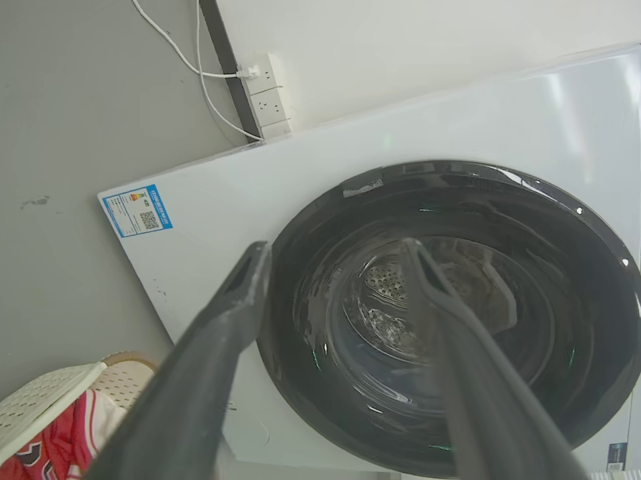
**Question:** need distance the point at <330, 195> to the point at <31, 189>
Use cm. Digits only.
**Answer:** 43.2

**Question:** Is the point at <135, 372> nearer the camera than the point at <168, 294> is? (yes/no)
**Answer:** Yes

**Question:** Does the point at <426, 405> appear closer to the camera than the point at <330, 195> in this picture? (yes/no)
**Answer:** No

